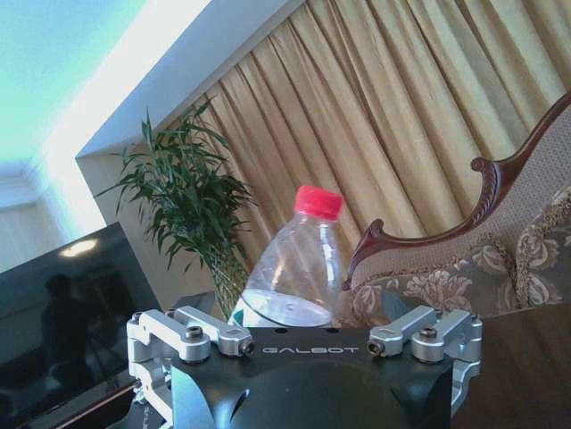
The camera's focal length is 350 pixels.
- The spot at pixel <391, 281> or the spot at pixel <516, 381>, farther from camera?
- The spot at pixel <391, 281>.
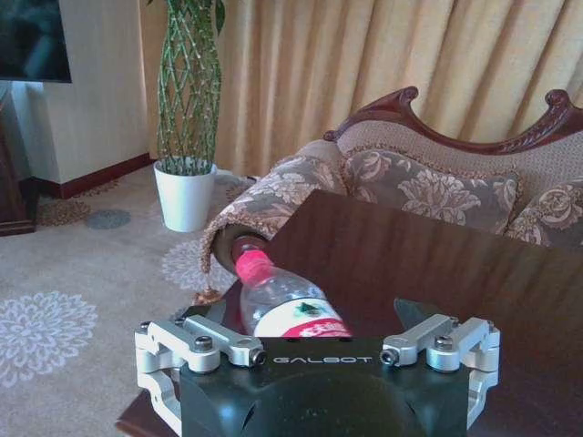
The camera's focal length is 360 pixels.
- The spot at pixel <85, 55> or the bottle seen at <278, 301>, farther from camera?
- The spot at pixel <85, 55>.
